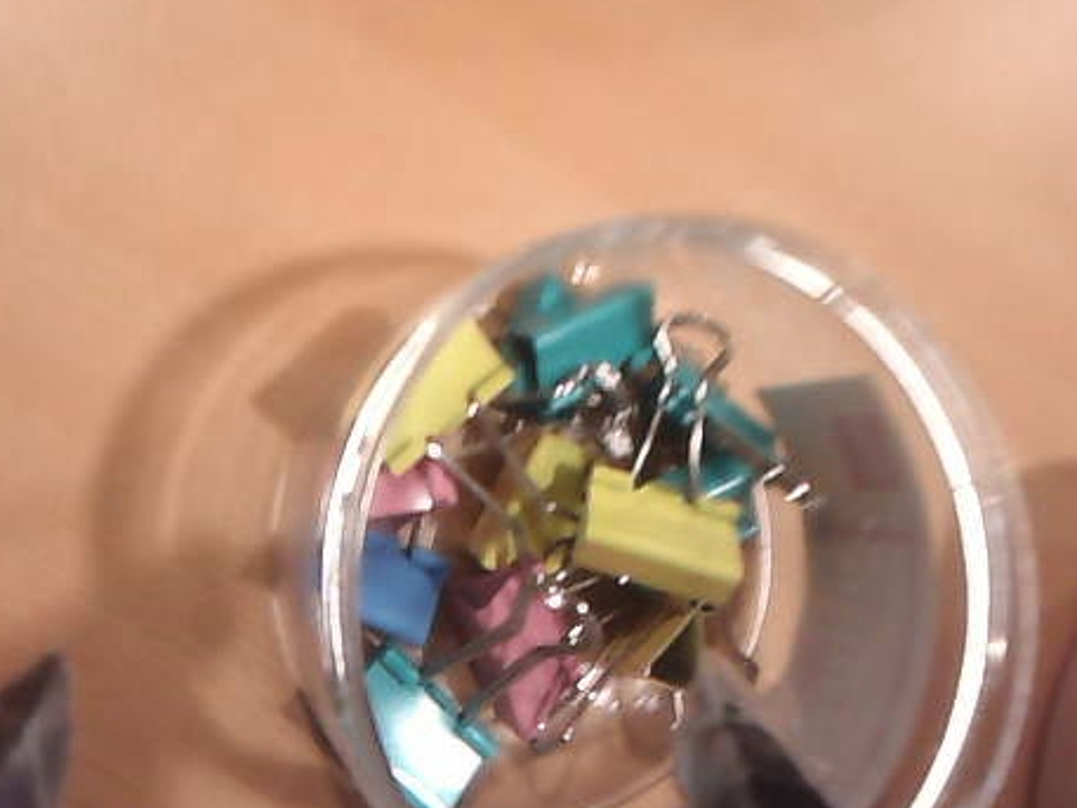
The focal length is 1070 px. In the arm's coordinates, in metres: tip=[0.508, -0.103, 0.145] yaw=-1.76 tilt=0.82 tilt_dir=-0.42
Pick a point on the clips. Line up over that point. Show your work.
Clips: pixel (651, 531)
Spot straight below the gripper: (326, 662)
Offset right in the picture ≈ 0.052 m
Offset up in the picture ≈ 0.019 m
Picture right, in the arm's axes = (cos(yaw), sin(yaw)) = (cos(-1.76), sin(-1.76)) = (-0.188, -0.982)
Picture up, in the arm's axes = (-sin(yaw), cos(yaw)) = (0.982, -0.188)
Move = offset right · picture right + offset up · picture up = 0.052 · (-0.188, -0.982) + 0.019 · (0.982, -0.188) = (0.009, -0.055) m
Goal = tip + move = (0.508, -0.103) + (0.009, -0.055) = (0.517, -0.158) m
Length of the move = √(0.009² + (-0.055)²) = 0.056 m
Lined up before moving (within 0.02 m)? 0.056 ≥ 0.02, so no
